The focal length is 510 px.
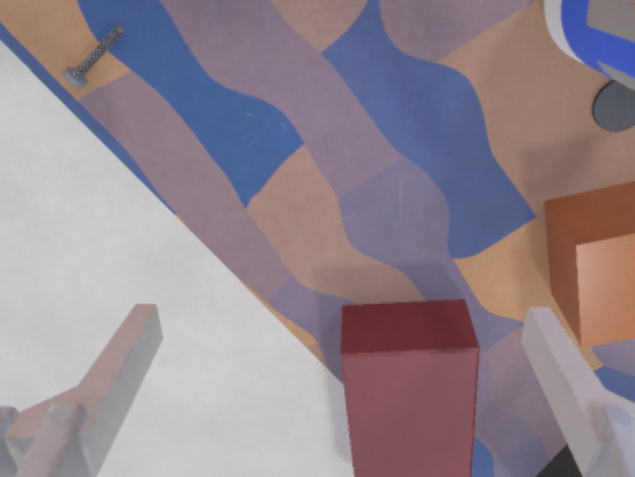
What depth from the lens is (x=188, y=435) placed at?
10.43 inches

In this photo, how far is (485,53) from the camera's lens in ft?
0.53

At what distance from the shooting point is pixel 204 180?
7.56 inches

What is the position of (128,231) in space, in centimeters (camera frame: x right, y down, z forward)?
(-7.5, -0.3, 20.6)

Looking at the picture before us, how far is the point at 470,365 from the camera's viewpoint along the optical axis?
186mm

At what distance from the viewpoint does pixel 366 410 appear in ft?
0.66

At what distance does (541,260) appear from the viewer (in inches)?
7.82

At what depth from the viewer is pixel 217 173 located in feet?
0.62

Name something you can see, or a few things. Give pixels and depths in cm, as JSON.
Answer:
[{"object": "coin", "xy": [619, 106], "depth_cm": 16.5}, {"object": "bolt", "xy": [88, 62], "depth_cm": 16.9}]

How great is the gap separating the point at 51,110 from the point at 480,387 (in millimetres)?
211

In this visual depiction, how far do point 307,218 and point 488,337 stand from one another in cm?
9.7

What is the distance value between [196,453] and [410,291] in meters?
0.15

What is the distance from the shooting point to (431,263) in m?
0.20

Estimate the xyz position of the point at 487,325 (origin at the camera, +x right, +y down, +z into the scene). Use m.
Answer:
(0.073, 0.038, 0.217)
